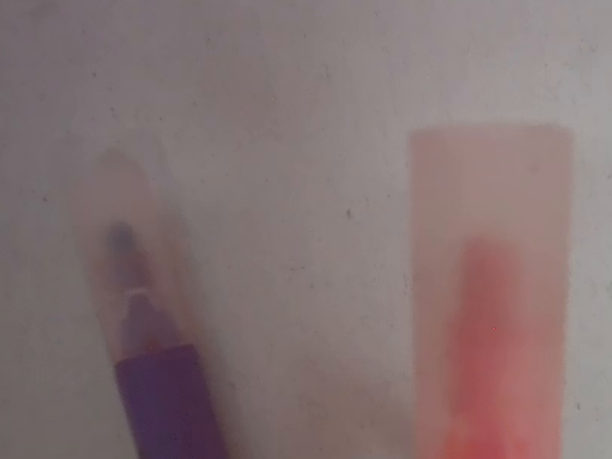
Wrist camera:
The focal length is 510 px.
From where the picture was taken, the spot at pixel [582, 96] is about 11 cm away.
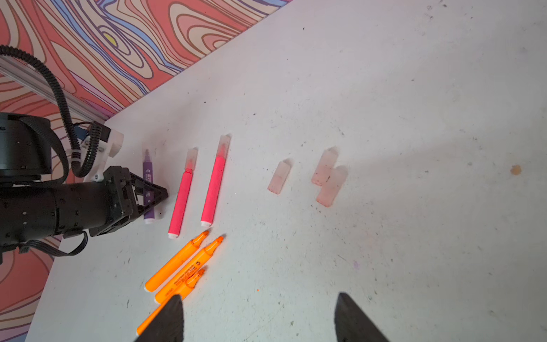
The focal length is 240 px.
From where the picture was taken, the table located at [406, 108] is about 26 cm away.
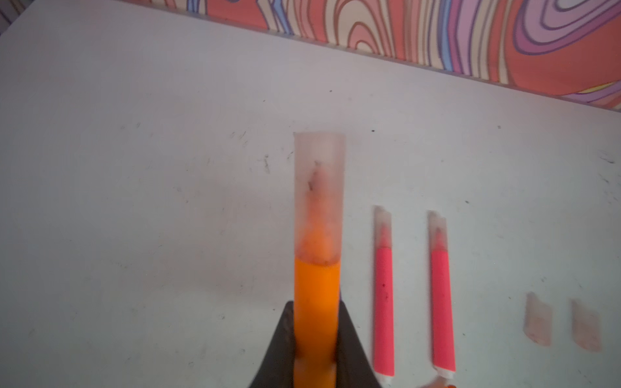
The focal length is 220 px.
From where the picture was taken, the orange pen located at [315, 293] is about 7 cm away.
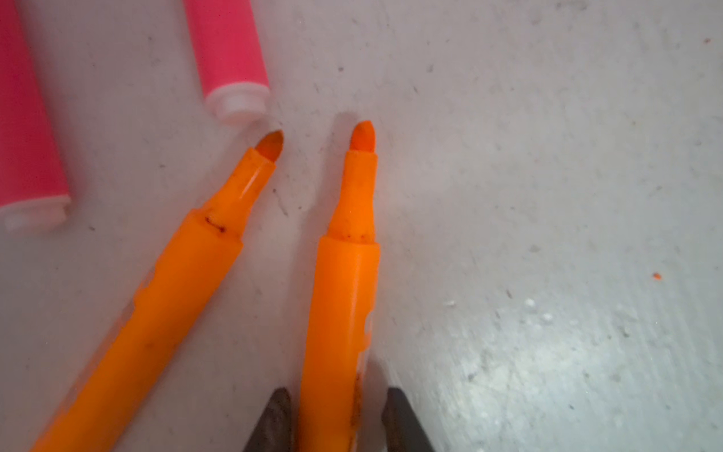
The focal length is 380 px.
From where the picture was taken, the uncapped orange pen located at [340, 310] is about 8 cm away.
